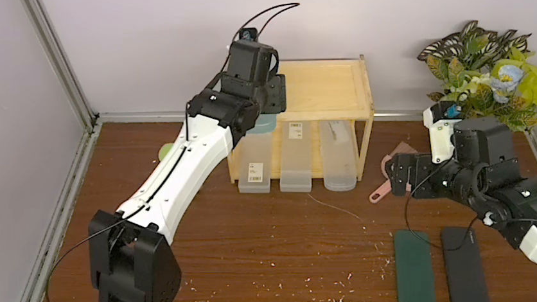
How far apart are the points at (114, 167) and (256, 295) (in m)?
0.488
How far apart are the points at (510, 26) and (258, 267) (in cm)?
76.8
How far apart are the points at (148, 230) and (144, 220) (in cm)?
1.7
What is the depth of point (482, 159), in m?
0.583
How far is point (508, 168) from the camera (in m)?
0.581
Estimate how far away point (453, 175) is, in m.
0.654
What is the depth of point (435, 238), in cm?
100.4
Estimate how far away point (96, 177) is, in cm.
113.4
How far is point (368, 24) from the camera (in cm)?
103.3
